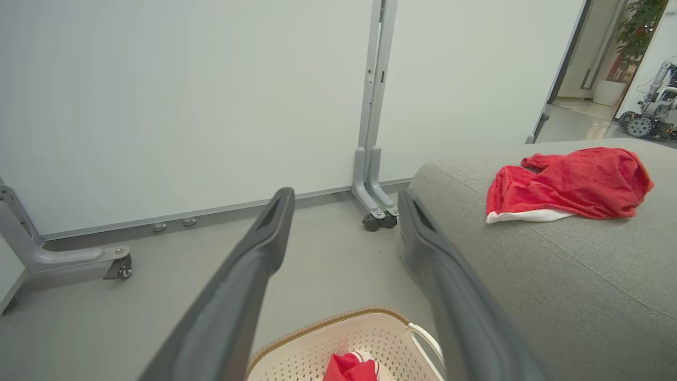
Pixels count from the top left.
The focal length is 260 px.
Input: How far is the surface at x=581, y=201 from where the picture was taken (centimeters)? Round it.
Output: 42
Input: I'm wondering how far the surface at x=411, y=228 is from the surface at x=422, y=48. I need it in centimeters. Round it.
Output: 93
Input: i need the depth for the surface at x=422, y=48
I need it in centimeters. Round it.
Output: 86
